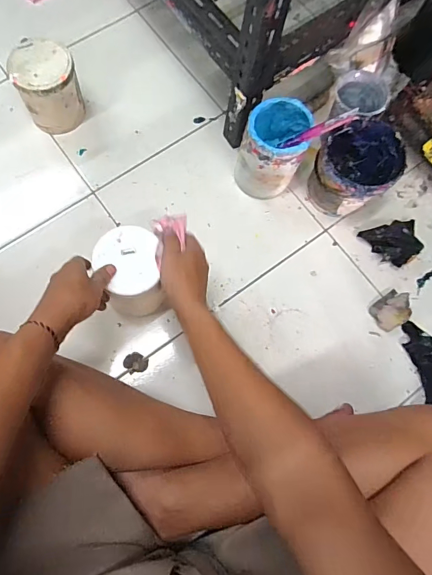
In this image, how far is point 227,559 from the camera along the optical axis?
1.548 feet

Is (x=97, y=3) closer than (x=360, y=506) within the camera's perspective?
No

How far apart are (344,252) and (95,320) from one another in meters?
0.449

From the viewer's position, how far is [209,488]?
51.0 centimetres

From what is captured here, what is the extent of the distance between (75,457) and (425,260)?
2.168ft

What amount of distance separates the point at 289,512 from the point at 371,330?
0.430m

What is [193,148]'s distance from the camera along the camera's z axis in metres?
0.750

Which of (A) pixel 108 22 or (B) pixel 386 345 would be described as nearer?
(B) pixel 386 345

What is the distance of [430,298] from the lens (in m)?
0.714

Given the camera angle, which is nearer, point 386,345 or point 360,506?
point 360,506

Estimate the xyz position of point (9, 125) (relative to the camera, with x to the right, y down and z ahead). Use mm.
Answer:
(-395, -310, 725)

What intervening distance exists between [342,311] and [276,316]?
11.6cm

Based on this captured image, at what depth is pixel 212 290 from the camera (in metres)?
0.671

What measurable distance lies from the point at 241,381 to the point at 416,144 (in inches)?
23.80

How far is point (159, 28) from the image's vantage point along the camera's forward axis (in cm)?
81.7

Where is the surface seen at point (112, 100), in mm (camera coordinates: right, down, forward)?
(-204, -365, 758)

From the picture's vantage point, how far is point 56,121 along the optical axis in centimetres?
67.7

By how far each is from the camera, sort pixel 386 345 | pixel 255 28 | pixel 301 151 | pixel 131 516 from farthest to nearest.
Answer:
pixel 386 345 → pixel 301 151 → pixel 255 28 → pixel 131 516

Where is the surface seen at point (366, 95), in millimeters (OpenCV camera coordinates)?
(256, -331, 711)

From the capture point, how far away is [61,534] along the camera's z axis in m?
0.391

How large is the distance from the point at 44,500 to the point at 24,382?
15.2 centimetres

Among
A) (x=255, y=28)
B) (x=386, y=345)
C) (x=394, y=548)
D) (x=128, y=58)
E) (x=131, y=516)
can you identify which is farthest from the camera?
(x=128, y=58)

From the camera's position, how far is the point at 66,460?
0.417m
